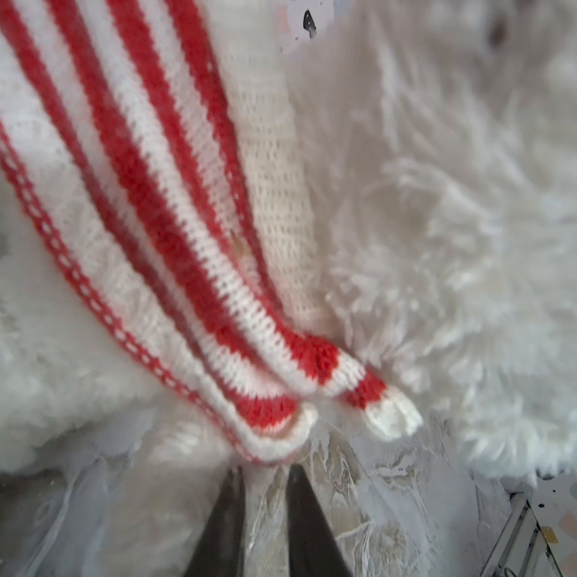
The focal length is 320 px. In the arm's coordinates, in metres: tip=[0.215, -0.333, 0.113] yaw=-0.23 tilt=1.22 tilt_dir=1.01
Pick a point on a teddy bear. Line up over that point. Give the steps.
Teddy bear: at (504, 149)
Spot straight below the gripper: (122, 518)
Error right in the image: about -0.025 m (as if seen from straight overhead; perspective puts the point's pixel right of the landing spot)
Error up in the image: about 0.032 m
Image right, in the arm's axes = (cos(yaw), sin(yaw)) = (cos(-0.23), sin(-0.23)) = (0.974, -0.228)
Image up, in the arm's axes = (-sin(yaw), cos(yaw)) = (0.228, 0.974)
Move = error right * image right + error up * image up = -0.025 * (0.974, -0.228) + 0.032 * (0.228, 0.974) = (-0.017, 0.037) m
Target = tip + move = (0.215, -0.333) + (-0.017, 0.037) = (0.198, -0.296) m
Length of the move = sqrt((-0.017)^2 + 0.037^2) = 0.041 m
Already lined up (within 0.02 m)? 0.041 >= 0.02, so no
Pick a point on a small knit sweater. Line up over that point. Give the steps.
Small knit sweater: at (129, 99)
Spot straight below the gripper: (122, 518)
Error right in the image: about -0.070 m (as if seen from straight overhead; perspective puts the point's pixel right of the landing spot)
Error up in the image: about 0.067 m
Image right, in the arm's axes = (cos(yaw), sin(yaw)) = (cos(-0.23), sin(-0.23)) = (0.974, -0.228)
Image up, in the arm's axes = (-sin(yaw), cos(yaw)) = (0.228, 0.974)
Move = error right * image right + error up * image up = -0.070 * (0.974, -0.228) + 0.067 * (0.228, 0.974) = (-0.053, 0.081) m
Target = tip + move = (0.215, -0.333) + (-0.053, 0.081) = (0.162, -0.252) m
Length of the move = sqrt((-0.053)^2 + 0.081^2) = 0.097 m
Already lined up (within 0.02 m)? 0.097 >= 0.02, so no
